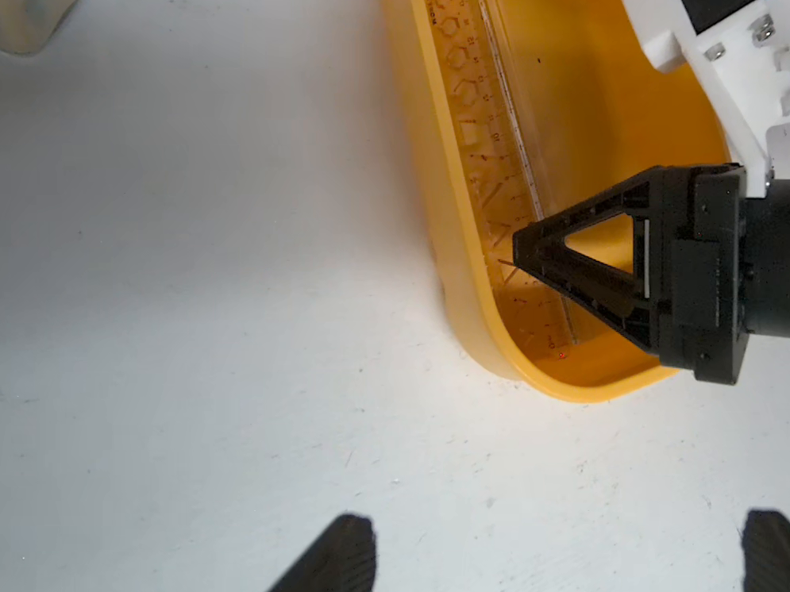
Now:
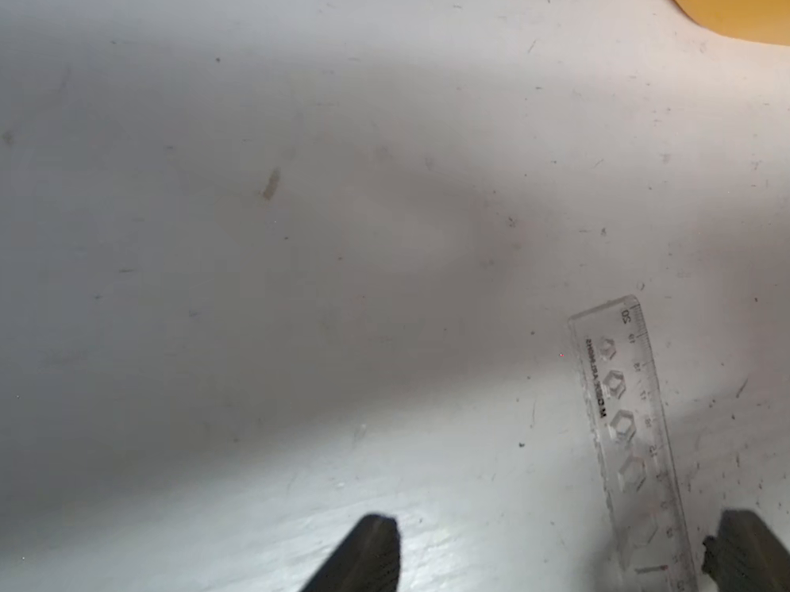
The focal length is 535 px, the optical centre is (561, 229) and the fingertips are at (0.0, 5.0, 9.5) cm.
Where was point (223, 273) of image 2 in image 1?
out of view
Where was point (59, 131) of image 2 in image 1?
out of view
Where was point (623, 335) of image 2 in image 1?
out of view
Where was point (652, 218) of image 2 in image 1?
[480, 565]
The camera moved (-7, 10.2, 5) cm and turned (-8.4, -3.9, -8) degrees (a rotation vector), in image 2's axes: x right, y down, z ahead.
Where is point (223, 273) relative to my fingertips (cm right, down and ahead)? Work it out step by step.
Match in image 1: out of view, so can't triangulate
Depth ≈ 13.5 cm
Right of the camera = (x - centre x) * depth / focal length = (223 - 561) * 13.5 / 535 = -8.5 cm
Down from the camera = (y - centre y) * depth / focal length = (273 - 229) * 13.5 / 535 = 1.1 cm
Offset = (right, down, depth) - fingertips = (-8.5, 1.1, 13.5) - (0.0, 5.0, 9.5) = (-8.5, -3.9, 4.0) cm
Between the fingers? no
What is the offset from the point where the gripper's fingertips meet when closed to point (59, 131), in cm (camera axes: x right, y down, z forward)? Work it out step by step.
Match in image 1: out of view, so can't triangulate
Depth ≈ 12.1 cm
Right of the camera = (x - centre x) * depth / focal length = (59 - 561) * 12.1 / 535 = -11.4 cm
Down from the camera = (y - centre y) * depth / focal length = (131 - 229) * 12.1 / 535 = -2.2 cm
Offset = (right, down, depth) - fingertips = (-11.4, -2.2, 12.1) - (0.0, 5.0, 9.5) = (-11.4, -7.2, 2.6) cm
Between the fingers? no
